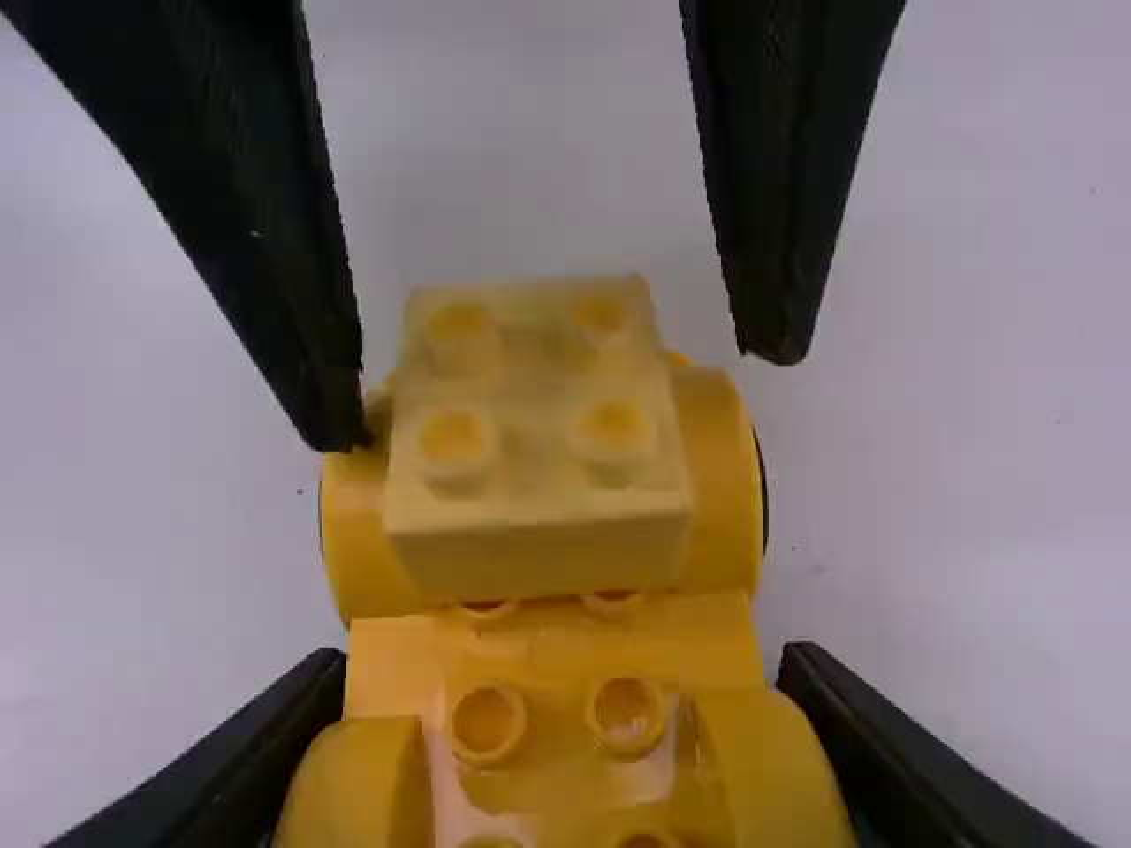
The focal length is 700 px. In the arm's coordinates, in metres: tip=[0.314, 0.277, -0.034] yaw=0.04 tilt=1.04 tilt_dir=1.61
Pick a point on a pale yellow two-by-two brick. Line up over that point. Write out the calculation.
Pale yellow two-by-two brick: at (539, 394)
Spot straight below the gripper: (572, 686)
Gap right in the picture: about -0.004 m
Gap up in the picture: about 0.025 m
Picture right, in the arm's axes = (cos(yaw), sin(yaw)) = (cos(0.04), sin(0.04)) = (0.999, 0.040)
Picture up, in the arm's axes = (-sin(yaw), cos(yaw)) = (-0.040, 0.999)
Move = gap right * picture right + gap up * picture up = -0.004 * (0.999, 0.040) + 0.025 * (-0.040, 0.999) = (-0.005, 0.025) m
New position = tip + move = (0.314, 0.277) + (-0.005, 0.025) = (0.309, 0.302) m
Length of the move = sqrt((-0.005)^2 + 0.025^2) = 0.025 m
Lined up already (within 0.02 m)? 0.025 >= 0.02, so no
